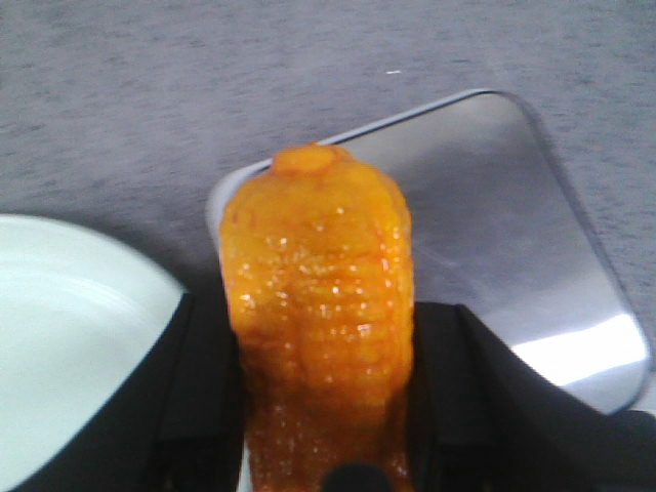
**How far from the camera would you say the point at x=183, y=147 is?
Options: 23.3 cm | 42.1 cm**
23.3 cm

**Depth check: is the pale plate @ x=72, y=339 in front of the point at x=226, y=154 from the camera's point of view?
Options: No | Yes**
Yes

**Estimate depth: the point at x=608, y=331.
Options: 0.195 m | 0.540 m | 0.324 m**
0.195 m

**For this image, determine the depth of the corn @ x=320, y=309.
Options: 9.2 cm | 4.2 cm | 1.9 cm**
9.2 cm

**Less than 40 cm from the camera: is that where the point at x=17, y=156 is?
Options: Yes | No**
Yes

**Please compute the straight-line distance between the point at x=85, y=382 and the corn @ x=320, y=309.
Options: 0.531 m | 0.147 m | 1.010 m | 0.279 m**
0.147 m

